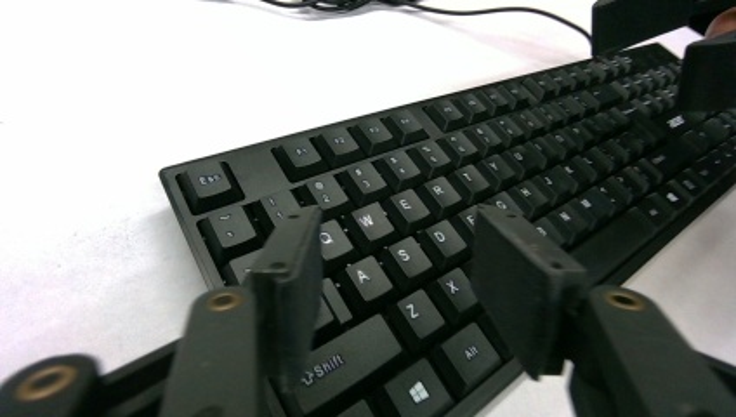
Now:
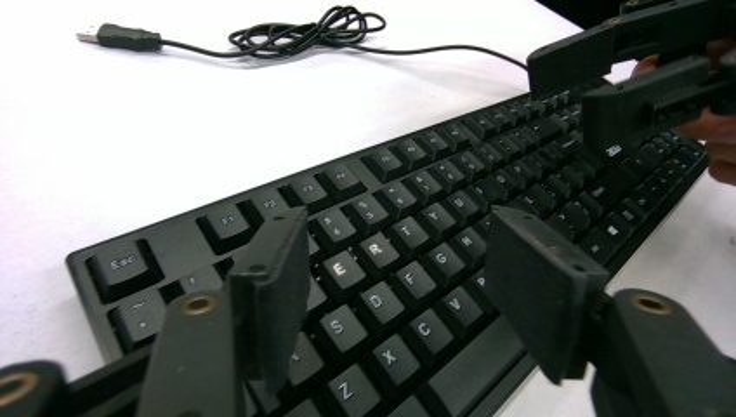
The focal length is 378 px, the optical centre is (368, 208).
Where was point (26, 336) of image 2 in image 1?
[124, 240]
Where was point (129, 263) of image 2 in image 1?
[215, 180]
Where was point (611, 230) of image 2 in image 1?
[671, 197]
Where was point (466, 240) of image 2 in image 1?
[525, 191]
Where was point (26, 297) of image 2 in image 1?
[121, 208]
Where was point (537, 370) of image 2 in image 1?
hidden
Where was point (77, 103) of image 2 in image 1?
[154, 41]
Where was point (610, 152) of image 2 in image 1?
[671, 123]
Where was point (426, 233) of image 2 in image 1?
[486, 181]
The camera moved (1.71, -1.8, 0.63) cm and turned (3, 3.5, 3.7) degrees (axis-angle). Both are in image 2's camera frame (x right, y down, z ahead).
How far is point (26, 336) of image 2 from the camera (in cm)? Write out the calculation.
Match in image 1: (124, 240)
Lens distortion: small
Corrected for the turn = (124, 240) rotated by (-3, -3.5, -3.7) degrees = (91, 279)
Parallax in x = 91 − 26 = 65 px
Pixels from centre = 91 − 368 = -277 px
Depth = (focal length × move right − pixels from centre × move ahead) / parallax = (378 × 1.71 − (-277) × 0.63) / 65 = (646.38 − (-174.51)) / 65 = 820.89 / 65 = 12.6 cm
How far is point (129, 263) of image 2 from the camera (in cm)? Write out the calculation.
Match in image 1: (215, 180)
Lens distortion: small
Corrected for the turn = (215, 180) rotated by (-3, -3.5, -3.7) degrees = (187, 210)
Parallax in x = 187 − 129 = 58 px
Pixels from centre = 187 − 368 = -181 px
Depth = (focal length × move right − pixels from centre × move ahead) / parallax = (378 × 1.71 − (-181) × 0.63) / 58 = (646.38 − (-114.03)) / 58 = 760.41 / 58 = 13.1 cm
